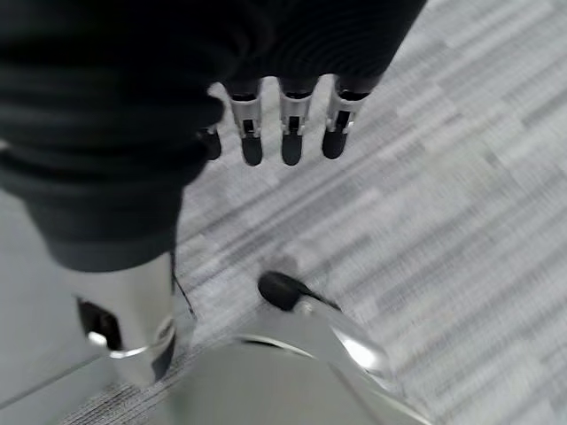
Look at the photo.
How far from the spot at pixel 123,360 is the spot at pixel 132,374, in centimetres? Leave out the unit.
0.8
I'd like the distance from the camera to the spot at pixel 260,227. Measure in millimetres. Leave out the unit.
610
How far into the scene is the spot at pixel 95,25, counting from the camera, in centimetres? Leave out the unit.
3.8
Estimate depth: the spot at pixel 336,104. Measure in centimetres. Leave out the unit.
14.2
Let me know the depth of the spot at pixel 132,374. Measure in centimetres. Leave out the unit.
7.8
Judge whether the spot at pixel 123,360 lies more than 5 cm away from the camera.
Yep.
